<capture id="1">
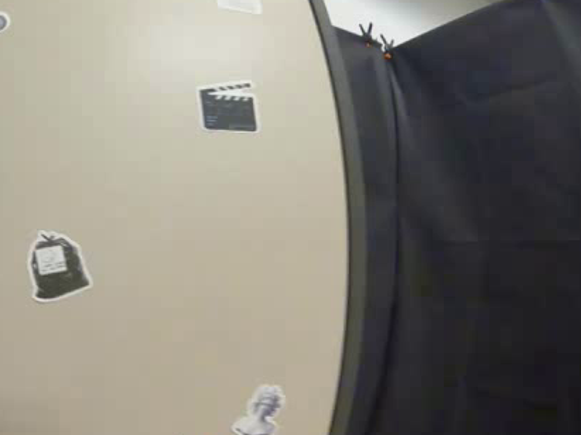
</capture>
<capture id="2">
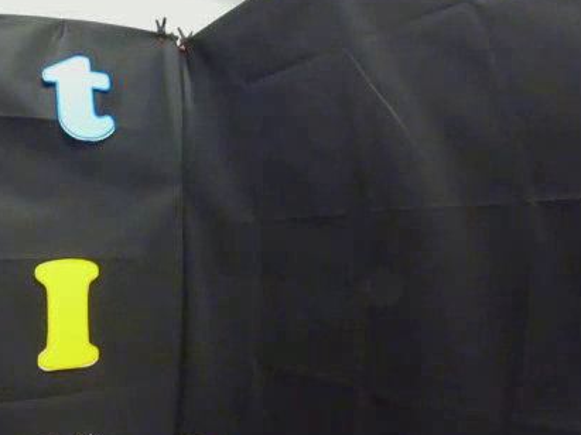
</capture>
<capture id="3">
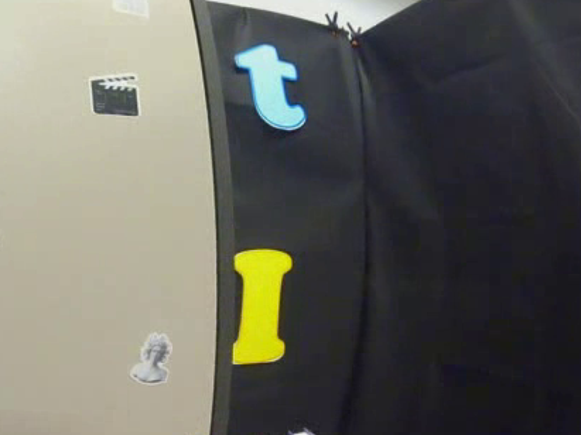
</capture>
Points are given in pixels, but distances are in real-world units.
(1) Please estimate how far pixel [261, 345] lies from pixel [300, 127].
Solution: 25.0 inches
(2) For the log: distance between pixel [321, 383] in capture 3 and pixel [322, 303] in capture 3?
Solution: 10.2 inches
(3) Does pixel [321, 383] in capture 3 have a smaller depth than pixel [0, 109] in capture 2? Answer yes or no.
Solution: no
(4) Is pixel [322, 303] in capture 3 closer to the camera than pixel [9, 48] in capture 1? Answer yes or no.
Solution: no
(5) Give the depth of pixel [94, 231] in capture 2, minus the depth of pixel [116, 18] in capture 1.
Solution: 26.4 inches
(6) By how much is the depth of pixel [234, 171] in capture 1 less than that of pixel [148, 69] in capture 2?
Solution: 32.3 inches
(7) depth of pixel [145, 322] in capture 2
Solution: 41.5 inches
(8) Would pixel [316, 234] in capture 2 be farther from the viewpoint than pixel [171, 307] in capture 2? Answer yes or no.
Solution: no
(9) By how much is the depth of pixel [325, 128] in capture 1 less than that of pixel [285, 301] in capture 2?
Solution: 21.9 inches
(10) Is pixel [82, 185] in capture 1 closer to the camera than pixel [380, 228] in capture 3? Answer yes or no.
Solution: yes
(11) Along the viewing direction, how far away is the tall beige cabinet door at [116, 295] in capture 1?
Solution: 11.1 inches
